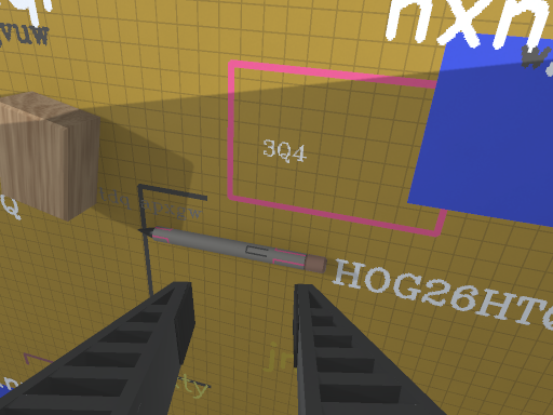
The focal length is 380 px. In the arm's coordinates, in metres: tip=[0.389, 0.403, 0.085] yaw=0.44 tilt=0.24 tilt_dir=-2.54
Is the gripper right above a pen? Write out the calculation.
Pen: at (238, 249)
Going straight down, the gripper lands at: (294, 203)
Error right in the picture ≈ -0.024 m
Error up in the picture ≈ -0.023 m
Picture right, in the arm's axes = (cos(yaw), sin(yaw)) = (cos(0.44), sin(0.44)) = (0.905, 0.426)
Picture up, in the arm's axes = (-sin(yaw), cos(yaw)) = (-0.426, 0.905)
Move = error right · picture right + error up · picture up = -0.024 · (0.905, 0.426) + (-0.023) · (-0.426, 0.905) = (-0.012, -0.031) m
Target = tip + move = (0.389, 0.403) + (-0.012, -0.031) = (0.377, 0.372) m
Distance to move = √((-0.012)² + (-0.031)²) = 0.033 m
Lined up (within 0.02 m)? 0.033 ≥ 0.02, so no
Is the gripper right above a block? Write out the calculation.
Block: at (49, 155)
Going straight down, the gripper lands at: (294, 203)
Error right in the picture ≈ -0.100 m
Error up in the picture ≈ 0.020 m
Picture right, in the arm's axes = (cos(yaw), sin(yaw)) = (cos(0.44), sin(0.44)) = (0.905, 0.426)
Picture up, in the arm's axes = (-sin(yaw), cos(yaw)) = (-0.426, 0.905)
Move = error right · picture right + error up · picture up = -0.100 · (0.905, 0.426) + 0.020 · (-0.426, 0.905) = (-0.099, -0.024) m
Target = tip + move = (0.389, 0.403) + (-0.099, -0.024) = (0.290, 0.379) m
Distance to move = √((-0.099)² + (-0.024)²) = 0.102 m
Lined up (within 0.02 m)? 0.102 ≥ 0.02, so no
